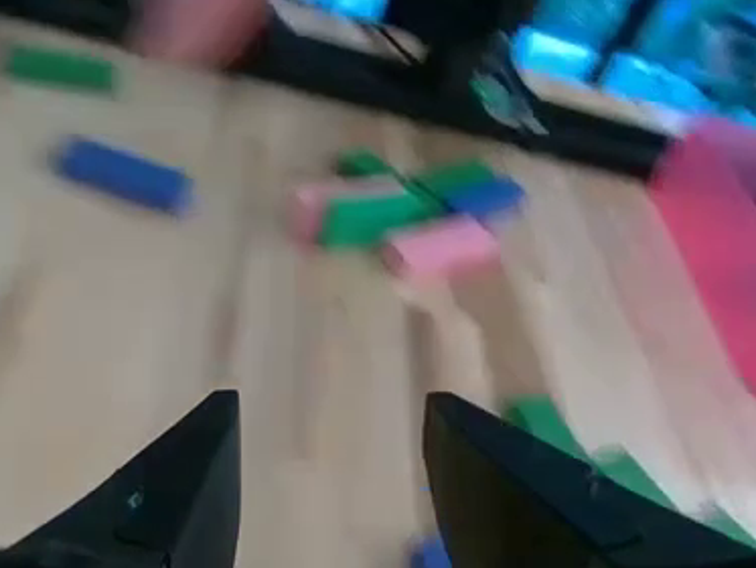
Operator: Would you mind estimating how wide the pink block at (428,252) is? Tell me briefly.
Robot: 32 millimeters, roughly.
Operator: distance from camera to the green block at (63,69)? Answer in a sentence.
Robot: I'd say 438 millimeters.
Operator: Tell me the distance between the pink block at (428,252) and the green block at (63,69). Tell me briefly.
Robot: ~268 millimeters
